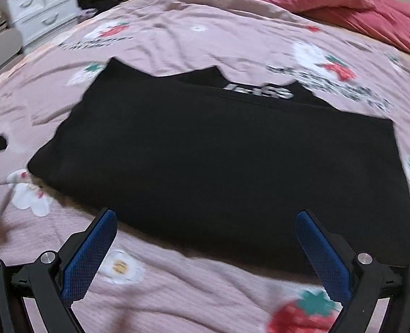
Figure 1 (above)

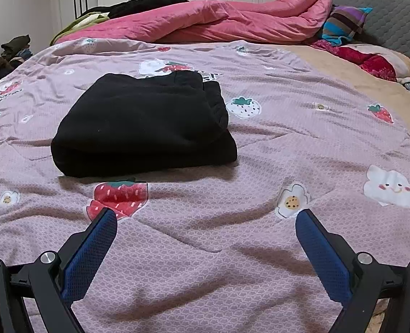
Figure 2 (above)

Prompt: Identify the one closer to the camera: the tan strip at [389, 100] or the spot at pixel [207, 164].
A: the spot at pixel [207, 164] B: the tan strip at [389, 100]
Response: A

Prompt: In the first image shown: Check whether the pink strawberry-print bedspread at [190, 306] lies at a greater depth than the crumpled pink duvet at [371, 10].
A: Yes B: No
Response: B

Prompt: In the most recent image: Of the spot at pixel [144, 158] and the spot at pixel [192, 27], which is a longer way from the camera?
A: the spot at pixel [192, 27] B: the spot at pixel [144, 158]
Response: A

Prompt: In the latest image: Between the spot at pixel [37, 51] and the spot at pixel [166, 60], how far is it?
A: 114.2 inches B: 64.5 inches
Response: A

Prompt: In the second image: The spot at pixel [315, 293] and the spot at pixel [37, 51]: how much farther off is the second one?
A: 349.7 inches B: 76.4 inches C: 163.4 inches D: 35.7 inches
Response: B

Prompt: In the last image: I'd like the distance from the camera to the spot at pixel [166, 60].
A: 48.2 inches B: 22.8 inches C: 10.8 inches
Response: B

